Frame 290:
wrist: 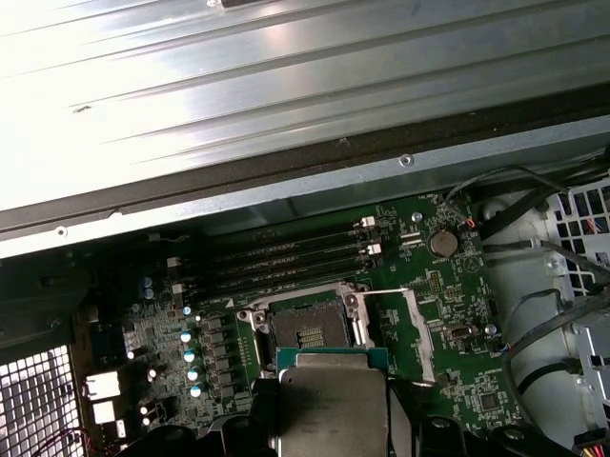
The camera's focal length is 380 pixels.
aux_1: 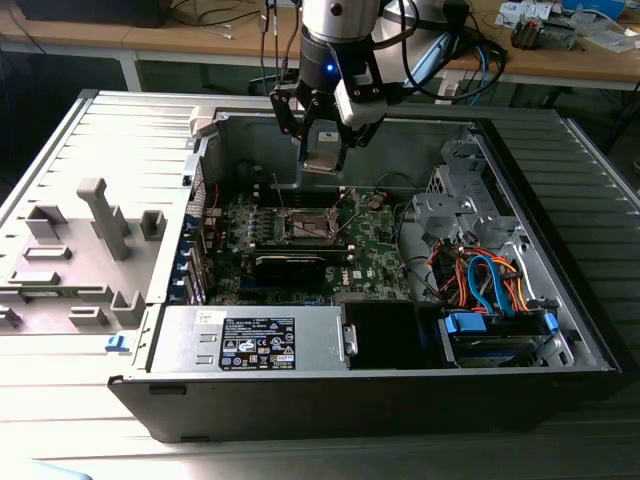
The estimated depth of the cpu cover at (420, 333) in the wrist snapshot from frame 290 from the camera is 28.4 cm.
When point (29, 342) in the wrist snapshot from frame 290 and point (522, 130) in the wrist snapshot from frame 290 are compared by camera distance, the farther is point (29, 342) in the wrist snapshot from frame 290.
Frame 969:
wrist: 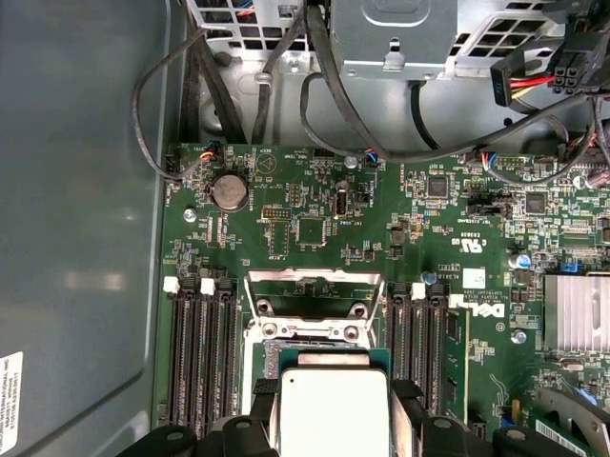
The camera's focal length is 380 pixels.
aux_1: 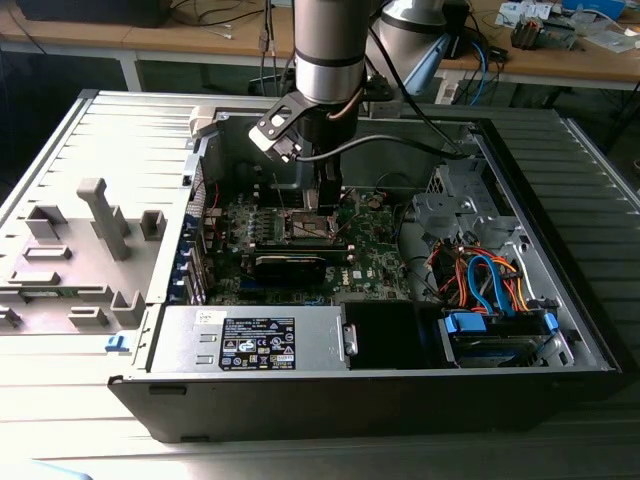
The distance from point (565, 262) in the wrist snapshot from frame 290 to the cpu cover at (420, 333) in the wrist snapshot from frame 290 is 12.6 cm.
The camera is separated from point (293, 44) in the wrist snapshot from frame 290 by 32.8 cm.
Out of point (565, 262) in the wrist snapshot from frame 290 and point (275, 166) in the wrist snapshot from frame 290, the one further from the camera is point (565, 262) in the wrist snapshot from frame 290.
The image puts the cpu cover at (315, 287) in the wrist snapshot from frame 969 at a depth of 22.1 cm.
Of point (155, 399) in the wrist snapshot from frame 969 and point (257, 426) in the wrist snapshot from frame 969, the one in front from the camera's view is point (257, 426) in the wrist snapshot from frame 969.
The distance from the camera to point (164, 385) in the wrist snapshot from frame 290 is 28.8 cm.
